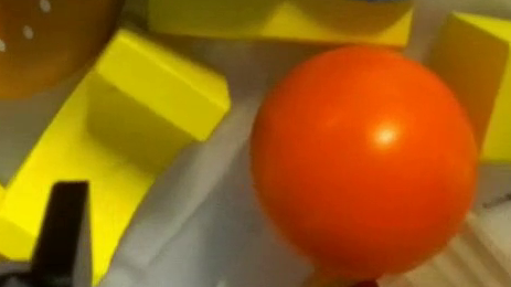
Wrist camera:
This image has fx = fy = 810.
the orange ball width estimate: 48 mm
